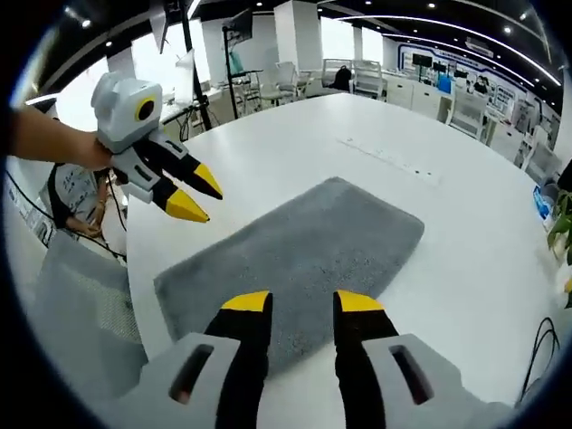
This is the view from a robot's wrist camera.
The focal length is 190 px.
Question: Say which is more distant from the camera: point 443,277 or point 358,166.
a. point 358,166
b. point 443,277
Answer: a.

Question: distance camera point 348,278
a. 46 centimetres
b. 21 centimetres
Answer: b.

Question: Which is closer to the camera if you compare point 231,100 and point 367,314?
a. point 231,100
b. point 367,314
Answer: b.

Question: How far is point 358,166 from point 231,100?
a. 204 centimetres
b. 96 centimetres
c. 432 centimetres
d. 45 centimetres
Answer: a.

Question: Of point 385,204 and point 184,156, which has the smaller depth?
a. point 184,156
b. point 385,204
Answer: a.

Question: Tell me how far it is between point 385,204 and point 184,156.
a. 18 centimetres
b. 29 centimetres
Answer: b.

